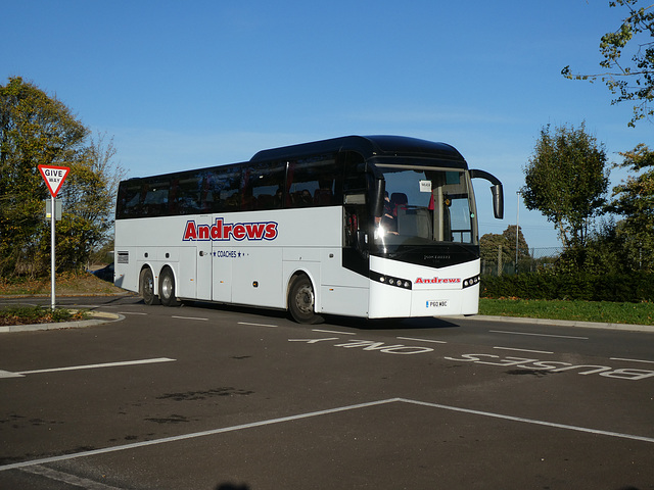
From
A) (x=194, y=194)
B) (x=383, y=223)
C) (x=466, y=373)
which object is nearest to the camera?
(x=466, y=373)

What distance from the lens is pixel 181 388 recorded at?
884cm

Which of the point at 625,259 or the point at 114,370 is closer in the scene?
the point at 114,370

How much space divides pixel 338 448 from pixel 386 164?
1002cm

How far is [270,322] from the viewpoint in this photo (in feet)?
59.6

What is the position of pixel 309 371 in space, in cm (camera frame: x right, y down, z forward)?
(-24, 171, 1022)

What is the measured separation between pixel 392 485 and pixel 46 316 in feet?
41.4

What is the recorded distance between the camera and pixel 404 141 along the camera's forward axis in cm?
1606

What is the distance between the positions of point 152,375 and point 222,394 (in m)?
1.70

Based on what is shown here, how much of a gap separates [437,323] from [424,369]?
862cm

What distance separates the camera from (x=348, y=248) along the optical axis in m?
15.9

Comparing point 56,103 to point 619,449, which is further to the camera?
point 56,103

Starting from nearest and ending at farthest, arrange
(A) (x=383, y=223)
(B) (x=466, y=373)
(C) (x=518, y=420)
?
(C) (x=518, y=420)
(B) (x=466, y=373)
(A) (x=383, y=223)

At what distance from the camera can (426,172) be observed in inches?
620

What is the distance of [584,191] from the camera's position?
34.6m

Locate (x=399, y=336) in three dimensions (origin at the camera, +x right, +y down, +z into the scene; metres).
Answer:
(1.43, 1.82, 15.02)

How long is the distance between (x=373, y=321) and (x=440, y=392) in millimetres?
10684

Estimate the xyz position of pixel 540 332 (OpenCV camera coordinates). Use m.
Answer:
(4.64, 1.90, 16.42)

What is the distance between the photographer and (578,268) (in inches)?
1278

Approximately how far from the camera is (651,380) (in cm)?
945

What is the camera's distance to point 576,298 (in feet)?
92.6

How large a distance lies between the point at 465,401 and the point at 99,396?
3968 millimetres

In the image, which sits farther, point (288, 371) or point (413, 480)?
point (288, 371)
